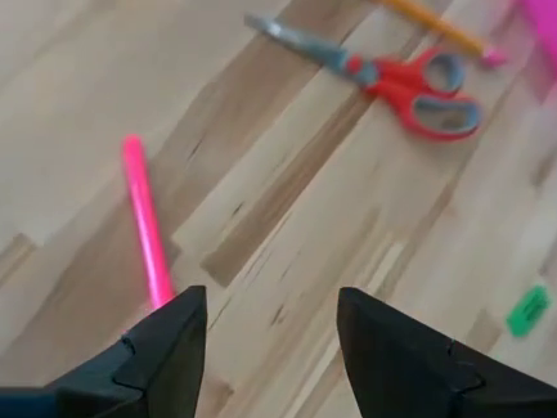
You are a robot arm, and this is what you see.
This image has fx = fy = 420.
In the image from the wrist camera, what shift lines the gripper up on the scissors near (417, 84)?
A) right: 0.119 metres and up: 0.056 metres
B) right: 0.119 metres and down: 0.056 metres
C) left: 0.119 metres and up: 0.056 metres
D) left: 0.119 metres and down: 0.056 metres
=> A
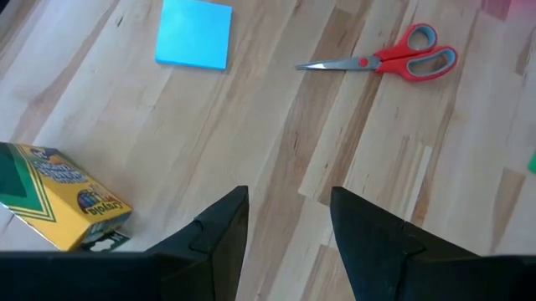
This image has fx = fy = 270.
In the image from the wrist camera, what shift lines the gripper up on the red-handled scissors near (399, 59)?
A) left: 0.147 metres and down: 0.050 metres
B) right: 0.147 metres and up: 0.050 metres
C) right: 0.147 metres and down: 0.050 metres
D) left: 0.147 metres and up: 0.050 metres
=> B
